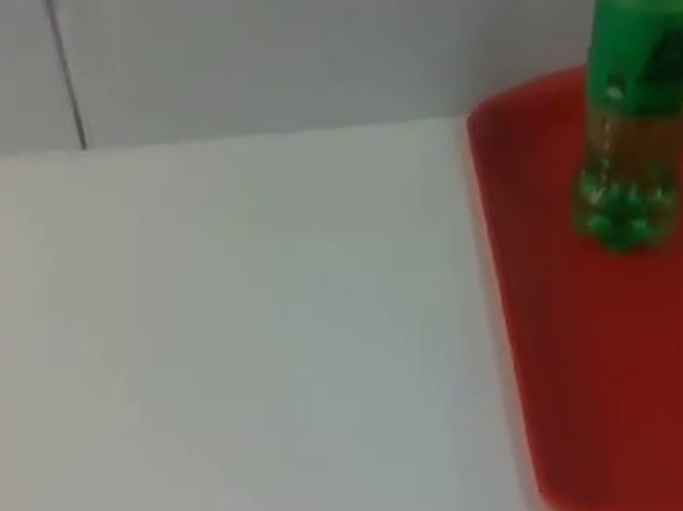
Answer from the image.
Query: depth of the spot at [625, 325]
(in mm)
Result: The spot at [625, 325] lies at roughly 631 millimetres from the camera.
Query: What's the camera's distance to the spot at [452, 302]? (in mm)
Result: From the viewpoint of this photo, the spot at [452, 302] is 656 millimetres away.
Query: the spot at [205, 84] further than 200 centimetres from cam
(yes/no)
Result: No.
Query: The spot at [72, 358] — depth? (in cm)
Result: Relative to the camera, the spot at [72, 358] sits at a depth of 63.6 centimetres.
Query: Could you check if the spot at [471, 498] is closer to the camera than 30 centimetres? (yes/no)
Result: No.
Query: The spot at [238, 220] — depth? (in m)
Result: The distance from the camera to the spot at [238, 220] is 0.719 metres.
